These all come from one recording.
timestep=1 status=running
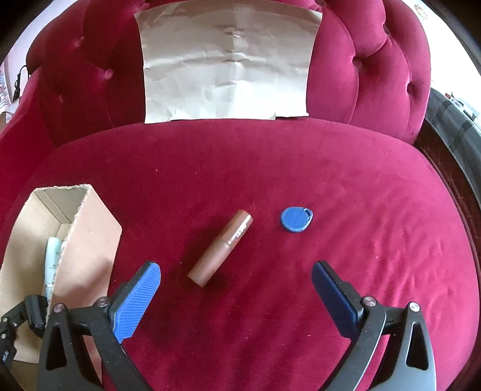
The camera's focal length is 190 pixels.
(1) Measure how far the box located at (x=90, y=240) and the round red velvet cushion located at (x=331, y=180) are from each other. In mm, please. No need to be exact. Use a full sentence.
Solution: The distance separating the box located at (x=90, y=240) and the round red velvet cushion located at (x=331, y=180) is roughly 256 mm.
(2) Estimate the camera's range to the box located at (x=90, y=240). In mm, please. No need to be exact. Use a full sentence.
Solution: The box located at (x=90, y=240) is at a depth of 113 mm.
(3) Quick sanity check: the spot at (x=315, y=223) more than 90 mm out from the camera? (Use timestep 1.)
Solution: Yes.
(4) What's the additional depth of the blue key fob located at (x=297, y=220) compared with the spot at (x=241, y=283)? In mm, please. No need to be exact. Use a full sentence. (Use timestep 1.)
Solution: The blue key fob located at (x=297, y=220) sits deeper in the scene than the spot at (x=241, y=283), by 28 mm.
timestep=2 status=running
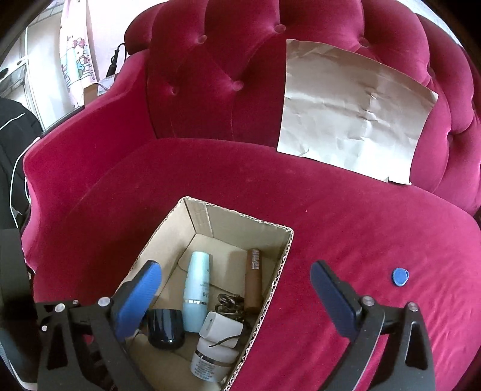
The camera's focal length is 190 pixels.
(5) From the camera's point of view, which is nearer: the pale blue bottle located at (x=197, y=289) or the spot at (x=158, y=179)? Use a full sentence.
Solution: Comparing how far the pale blue bottle located at (x=197, y=289) and the spot at (x=158, y=179) are from the camera, the nearer is the pale blue bottle located at (x=197, y=289).
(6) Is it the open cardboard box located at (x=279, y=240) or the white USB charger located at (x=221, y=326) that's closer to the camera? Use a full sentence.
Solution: Of the white USB charger located at (x=221, y=326) and the open cardboard box located at (x=279, y=240), the one nearer the lens is the white USB charger.
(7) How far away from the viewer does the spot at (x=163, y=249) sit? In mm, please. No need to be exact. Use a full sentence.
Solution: Along the camera's viewing axis, the spot at (x=163, y=249) is 181 mm out.
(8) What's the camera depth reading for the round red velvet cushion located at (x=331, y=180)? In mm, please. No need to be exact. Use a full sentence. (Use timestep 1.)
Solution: The distance between the lens and the round red velvet cushion located at (x=331, y=180) is 204 mm.
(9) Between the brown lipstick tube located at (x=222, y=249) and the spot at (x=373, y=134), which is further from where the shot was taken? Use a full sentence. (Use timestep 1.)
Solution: Between the spot at (x=373, y=134) and the brown lipstick tube located at (x=222, y=249), the object deeper in the scene is the spot at (x=373, y=134).
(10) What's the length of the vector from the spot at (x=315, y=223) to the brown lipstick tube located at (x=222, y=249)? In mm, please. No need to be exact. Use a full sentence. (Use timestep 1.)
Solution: In the real scene, the spot at (x=315, y=223) and the brown lipstick tube located at (x=222, y=249) are separated by 94 mm, point to point.
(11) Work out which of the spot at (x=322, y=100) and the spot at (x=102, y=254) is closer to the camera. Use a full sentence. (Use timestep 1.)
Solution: Out of the spot at (x=322, y=100) and the spot at (x=102, y=254), closest to the camera is the spot at (x=102, y=254).
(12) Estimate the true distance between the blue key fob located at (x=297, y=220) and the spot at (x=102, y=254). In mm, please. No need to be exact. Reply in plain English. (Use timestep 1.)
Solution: Straight-line distance, the blue key fob located at (x=297, y=220) to the spot at (x=102, y=254): 183 mm.
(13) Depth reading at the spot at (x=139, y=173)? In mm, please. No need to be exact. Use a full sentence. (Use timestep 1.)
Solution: The scene depth at the spot at (x=139, y=173) is 217 mm.
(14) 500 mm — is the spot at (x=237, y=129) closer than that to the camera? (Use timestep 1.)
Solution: Yes.
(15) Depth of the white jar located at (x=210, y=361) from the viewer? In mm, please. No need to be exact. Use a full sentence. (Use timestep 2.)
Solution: From where the picture was taken, the white jar located at (x=210, y=361) is about 116 mm away.
